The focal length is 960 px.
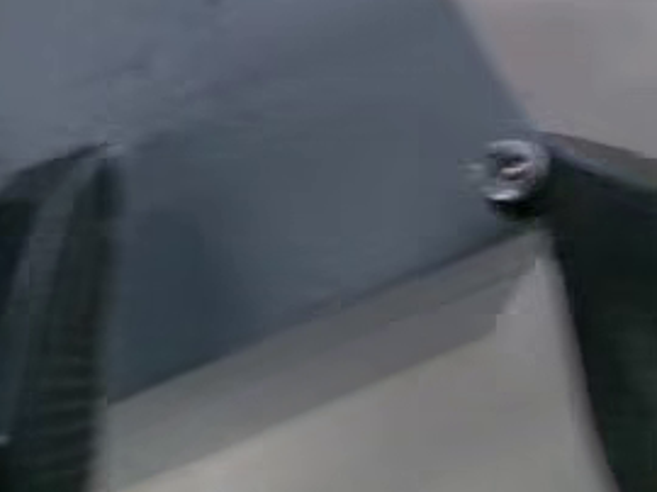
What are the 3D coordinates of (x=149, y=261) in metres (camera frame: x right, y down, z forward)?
(-0.021, 0.002, 0.110)

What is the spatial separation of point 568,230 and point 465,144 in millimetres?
17

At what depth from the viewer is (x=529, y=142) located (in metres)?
0.111

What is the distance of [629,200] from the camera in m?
0.087

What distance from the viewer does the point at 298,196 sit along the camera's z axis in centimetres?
10.8

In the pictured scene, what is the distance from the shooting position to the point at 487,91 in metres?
0.115

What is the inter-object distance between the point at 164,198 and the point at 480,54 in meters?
0.042

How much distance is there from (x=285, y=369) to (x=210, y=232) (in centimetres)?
2.1

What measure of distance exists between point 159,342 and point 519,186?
0.043 m

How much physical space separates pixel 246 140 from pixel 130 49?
0.063 ft

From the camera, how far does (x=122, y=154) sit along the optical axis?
116mm

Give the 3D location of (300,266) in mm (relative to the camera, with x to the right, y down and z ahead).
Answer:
(-3, 2, 105)

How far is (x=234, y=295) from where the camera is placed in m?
0.105

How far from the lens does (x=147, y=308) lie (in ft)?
0.354

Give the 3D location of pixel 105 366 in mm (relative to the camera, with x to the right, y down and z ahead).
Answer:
(-24, 13, 104)

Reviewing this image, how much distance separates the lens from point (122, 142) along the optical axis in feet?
0.383

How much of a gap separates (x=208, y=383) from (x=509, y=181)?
4.1cm

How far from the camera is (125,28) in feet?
0.384
